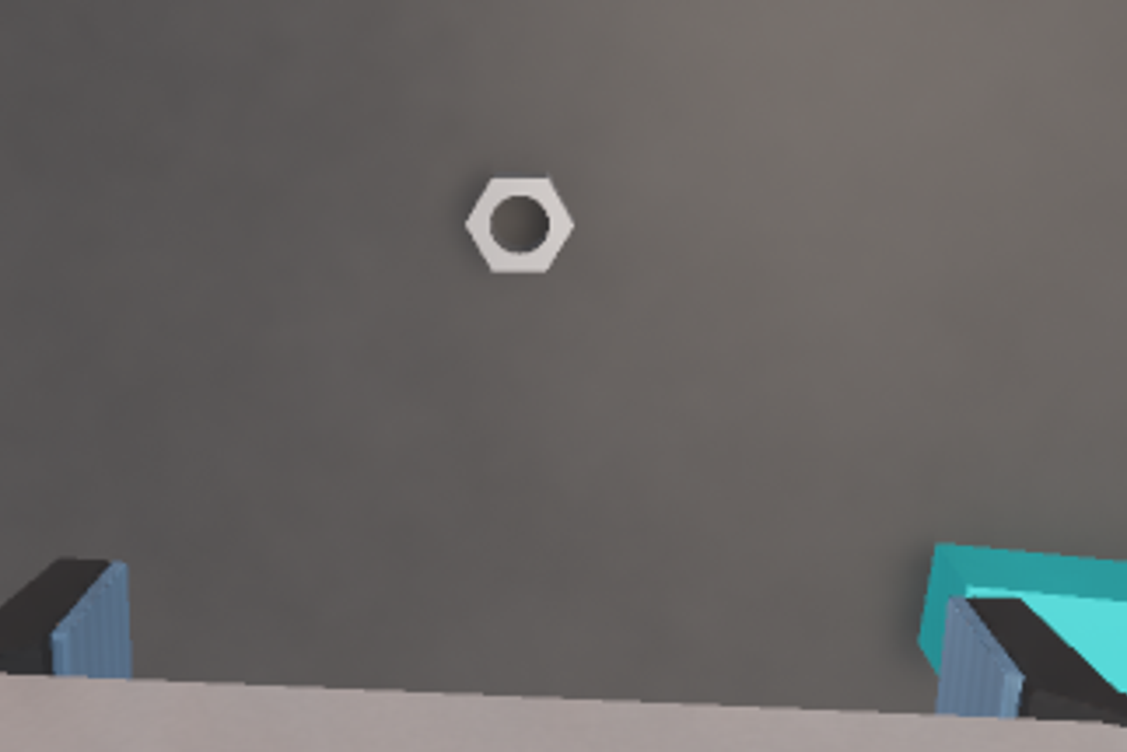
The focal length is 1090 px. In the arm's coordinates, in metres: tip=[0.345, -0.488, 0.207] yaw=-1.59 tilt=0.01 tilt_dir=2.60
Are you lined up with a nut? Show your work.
Nut: at (519, 253)
Spot straight below the gripper: (548, 254)
Offset right in the image ≈ -0.010 m
Offset up in the image ≈ -0.001 m
Image right, in the arm's axes = (cos(yaw), sin(yaw)) = (cos(-1.59), sin(-1.59)) = (-0.019, -1.000)
Image up, in the arm's axes = (-sin(yaw), cos(yaw)) = (1.000, -0.019)
Move = offset right · image right + offset up · image up = -0.010 · (-0.019, -1.000) + (-0.001) · (1.000, -0.019) = (-0.001, 0.010) m
Goal = tip + move = (0.345, -0.488) + (-0.001, 0.010) = (0.344, -0.478) m
Distance to move = √((-0.001)² + 0.010²) = 0.010 m
Lined up (within 0.02 m)? 0.010 < 0.02, so yes
